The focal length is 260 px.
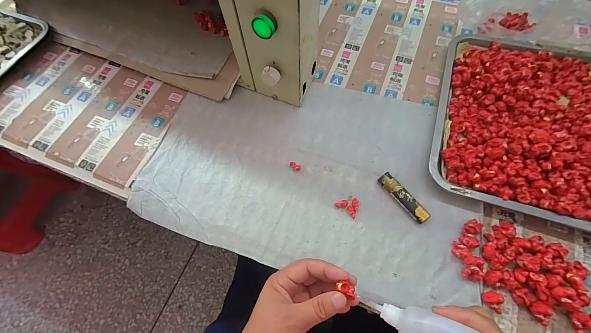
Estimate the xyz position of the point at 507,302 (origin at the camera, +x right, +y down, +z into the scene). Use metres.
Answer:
(0.251, 0.160, 0.307)

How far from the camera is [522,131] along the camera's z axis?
1.204 ft

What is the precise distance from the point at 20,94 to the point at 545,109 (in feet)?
2.792

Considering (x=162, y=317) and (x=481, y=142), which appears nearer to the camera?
(x=481, y=142)

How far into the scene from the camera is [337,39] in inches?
19.45

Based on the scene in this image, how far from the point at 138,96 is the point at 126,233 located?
83.3cm

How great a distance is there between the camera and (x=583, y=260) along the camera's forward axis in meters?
0.319

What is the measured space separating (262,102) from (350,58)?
0.599ft

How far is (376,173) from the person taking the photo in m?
0.378

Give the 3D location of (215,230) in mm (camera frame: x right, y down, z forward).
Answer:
(-109, 87, 353)

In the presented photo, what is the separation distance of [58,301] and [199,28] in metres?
1.139

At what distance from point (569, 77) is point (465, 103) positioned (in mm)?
174

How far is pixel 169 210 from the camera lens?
36.7 cm

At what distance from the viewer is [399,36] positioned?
491 mm

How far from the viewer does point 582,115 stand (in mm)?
380

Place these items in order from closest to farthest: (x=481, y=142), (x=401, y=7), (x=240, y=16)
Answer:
(x=240, y=16) < (x=481, y=142) < (x=401, y=7)

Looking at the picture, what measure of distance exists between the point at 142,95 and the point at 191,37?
0.140 m

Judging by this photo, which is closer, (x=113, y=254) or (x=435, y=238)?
(x=435, y=238)

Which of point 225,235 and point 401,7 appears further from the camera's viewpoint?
point 401,7

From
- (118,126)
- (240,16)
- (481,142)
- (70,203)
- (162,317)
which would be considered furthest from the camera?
(70,203)

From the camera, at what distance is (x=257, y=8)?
0.301 meters

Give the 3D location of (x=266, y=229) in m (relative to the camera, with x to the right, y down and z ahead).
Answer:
(-0.039, 0.085, 0.351)

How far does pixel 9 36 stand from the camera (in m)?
0.483
